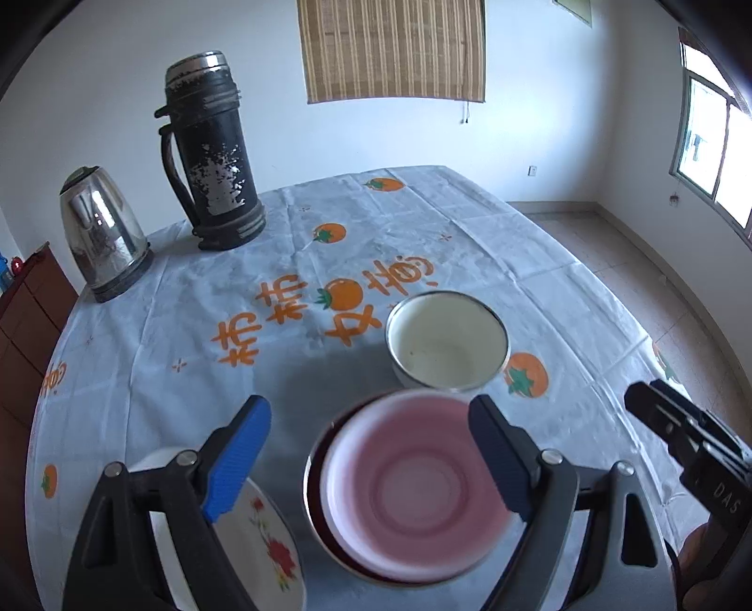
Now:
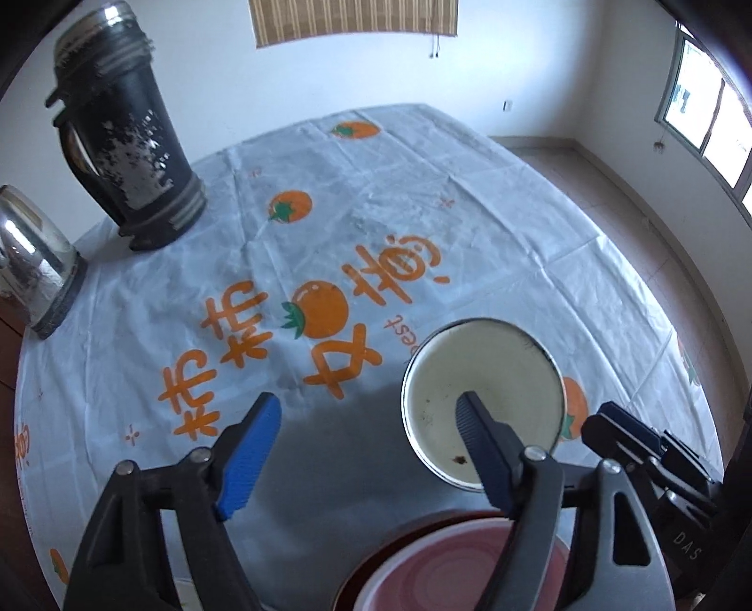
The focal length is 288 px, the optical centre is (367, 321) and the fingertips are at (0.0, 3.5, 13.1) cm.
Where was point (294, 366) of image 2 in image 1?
[320, 325]
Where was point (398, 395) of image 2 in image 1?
[386, 342]
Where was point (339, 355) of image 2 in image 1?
[352, 320]
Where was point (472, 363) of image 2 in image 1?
[444, 326]
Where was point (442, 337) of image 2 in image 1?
[418, 301]
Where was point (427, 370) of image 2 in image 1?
[409, 328]
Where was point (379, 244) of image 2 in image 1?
[390, 260]
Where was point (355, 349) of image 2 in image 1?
[364, 318]
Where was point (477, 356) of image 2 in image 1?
[446, 320]
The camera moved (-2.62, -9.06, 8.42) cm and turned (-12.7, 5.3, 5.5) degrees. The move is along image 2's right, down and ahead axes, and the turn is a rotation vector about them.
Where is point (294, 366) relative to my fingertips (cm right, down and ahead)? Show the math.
Match in image 1: (320, 325)
Lens distortion: small
With the camera's turn undone = (320, 325) rotated by (12.7, -5.3, -5.5) degrees = (288, 266)
Parallax in y = 266 − 366 = -100 px
Pixels from centre = 266 − 321 = -55 px
Depth = (focal length × move down − pixels from centre × move ahead) / parallax = (288 × (-9.06) − (-55) × 8.42) / (-100) = (-2609.28 − (-463.1)) / (-100) = -2146.18 / (-100) = 21.5 cm
Right of the camera ≈ -5.6 cm
Down from the camera ≈ 3.5 cm
From the fingertips = (right, down, depth) − fingertips = (-5.6, 3.5, 21.5) − (0.0, 3.5, 13.1) = (-5.6, 0.0, 8.4) cm
If I closed now, would that point be between the fingertips? no
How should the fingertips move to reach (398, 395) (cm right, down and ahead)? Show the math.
Match in image 1: (386, 342)
Lens distortion: small
With the camera's turn undone = (386, 342) rotated by (12.7, -5.3, -5.5) degrees = (358, 277)
Parallax in y = 277 − 395 = -118 px
Pixels from centre = 277 − 321 = -44 px
Depth = (focal length × move down − pixels from centre × move ahead) / parallax = (288 × (-9.06) − (-44) × 8.42) / (-118) = (-2609.28 − (-370.48)) / (-118) = -2238.8 / (-118) = 19.0 cm
Right of the camera ≈ 2.1 cm
Down from the camera ≈ 5.1 cm
From the fingertips = (right, down, depth) − fingertips = (2.1, 5.1, 19.0) − (0.0, 3.5, 13.1) = (2.1, 1.6, 5.9) cm
If I closed now, would that point be between the fingertips? no
